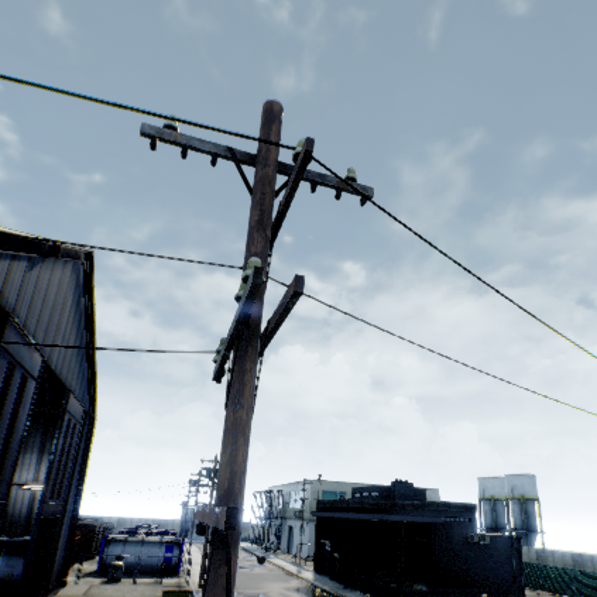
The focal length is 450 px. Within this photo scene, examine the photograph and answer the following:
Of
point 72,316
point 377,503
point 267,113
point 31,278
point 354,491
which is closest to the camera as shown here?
point 267,113

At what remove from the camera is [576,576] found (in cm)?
3429

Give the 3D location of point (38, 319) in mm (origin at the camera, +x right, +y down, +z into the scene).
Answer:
(-9738, 957, 17638)

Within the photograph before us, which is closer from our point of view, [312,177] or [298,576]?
[312,177]

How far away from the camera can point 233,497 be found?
10.3 feet

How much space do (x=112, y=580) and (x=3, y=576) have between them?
9338mm

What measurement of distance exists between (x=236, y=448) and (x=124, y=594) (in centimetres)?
2985

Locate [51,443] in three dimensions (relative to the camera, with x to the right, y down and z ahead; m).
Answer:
(-16.21, 9.78, 29.63)

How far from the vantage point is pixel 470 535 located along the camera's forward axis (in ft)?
104

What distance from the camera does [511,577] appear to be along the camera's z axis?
31677 millimetres

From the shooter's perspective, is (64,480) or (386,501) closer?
(64,480)

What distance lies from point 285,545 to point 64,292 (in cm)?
5691

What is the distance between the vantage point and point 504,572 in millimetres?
31711

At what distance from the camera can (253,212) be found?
14.0ft

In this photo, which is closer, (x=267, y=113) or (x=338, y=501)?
(x=267, y=113)

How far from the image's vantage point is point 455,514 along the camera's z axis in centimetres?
3266

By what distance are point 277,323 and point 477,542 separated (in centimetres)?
3675

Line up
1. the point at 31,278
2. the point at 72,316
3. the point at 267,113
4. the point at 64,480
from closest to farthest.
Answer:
the point at 267,113 < the point at 31,278 < the point at 72,316 < the point at 64,480

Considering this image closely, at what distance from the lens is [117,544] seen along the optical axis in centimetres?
3792

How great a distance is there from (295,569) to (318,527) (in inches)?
210

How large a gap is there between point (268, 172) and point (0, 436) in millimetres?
14993

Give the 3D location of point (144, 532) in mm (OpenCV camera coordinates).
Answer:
(-16473, 25392, 46478)

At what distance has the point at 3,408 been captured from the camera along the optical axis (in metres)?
14.7
